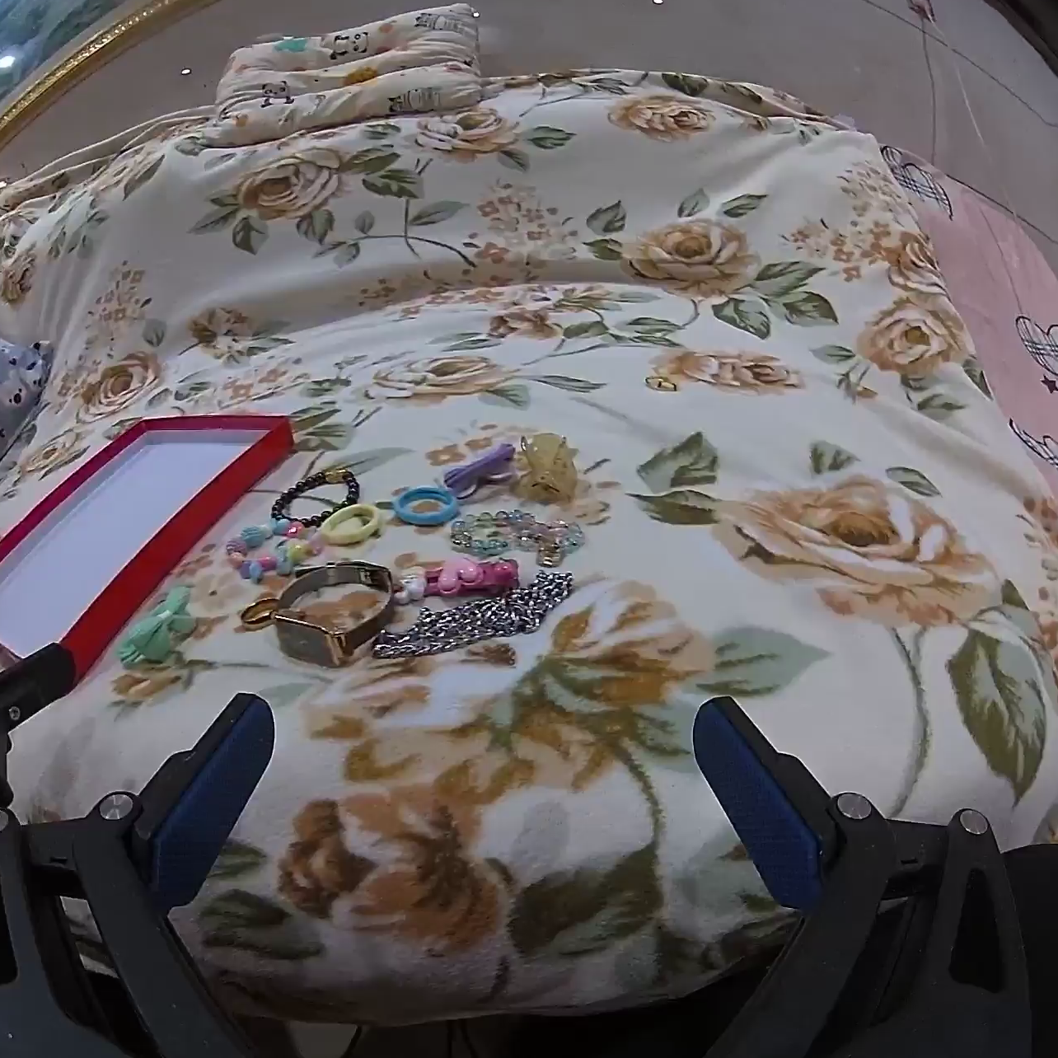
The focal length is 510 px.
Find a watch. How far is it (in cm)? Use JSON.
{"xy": [302, 639], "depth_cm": 21.5}
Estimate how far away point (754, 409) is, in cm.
36.0
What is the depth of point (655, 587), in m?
0.22
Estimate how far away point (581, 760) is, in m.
0.17
